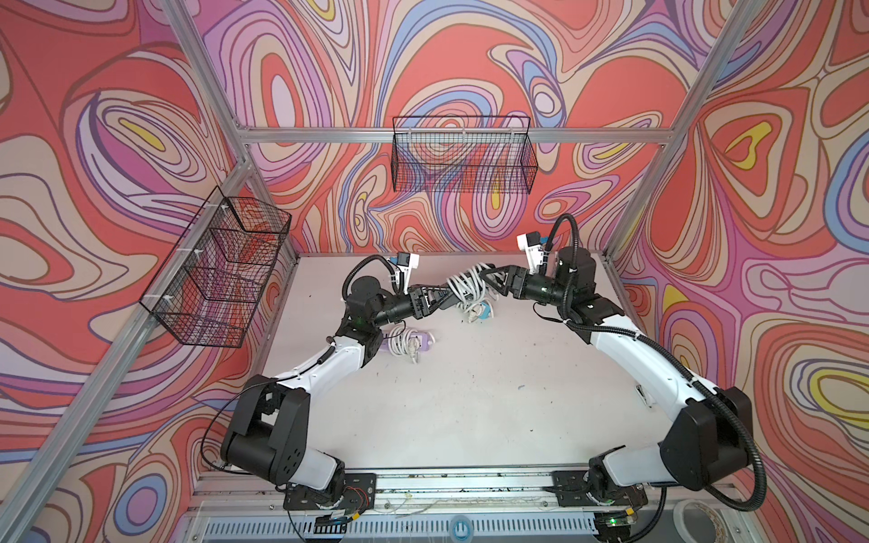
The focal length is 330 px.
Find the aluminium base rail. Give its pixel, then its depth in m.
(484, 507), 0.738 m
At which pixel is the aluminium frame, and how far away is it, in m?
(85, 413), 0.498 m
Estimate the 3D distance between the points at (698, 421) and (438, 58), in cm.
87.5
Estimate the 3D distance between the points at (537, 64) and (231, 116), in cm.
78.7
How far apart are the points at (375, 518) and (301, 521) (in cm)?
15.9
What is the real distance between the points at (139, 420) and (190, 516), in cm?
27.1
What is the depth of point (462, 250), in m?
1.260
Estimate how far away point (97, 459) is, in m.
0.539
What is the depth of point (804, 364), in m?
0.603
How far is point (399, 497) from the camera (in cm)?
74.1
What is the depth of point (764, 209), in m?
0.671
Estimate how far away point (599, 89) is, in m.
0.845
